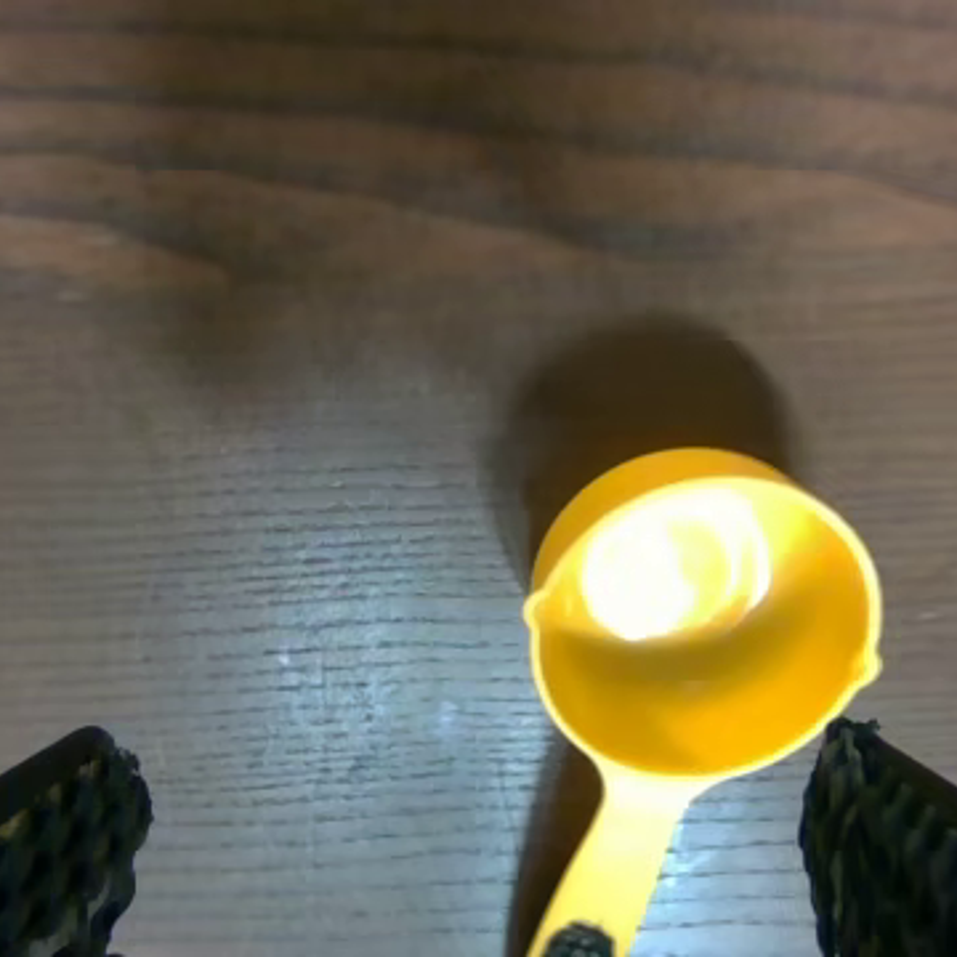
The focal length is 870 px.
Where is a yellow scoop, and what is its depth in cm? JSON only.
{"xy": [703, 602], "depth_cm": 18.7}
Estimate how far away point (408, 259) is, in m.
0.172
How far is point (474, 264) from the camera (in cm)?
17.3
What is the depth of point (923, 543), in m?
0.192
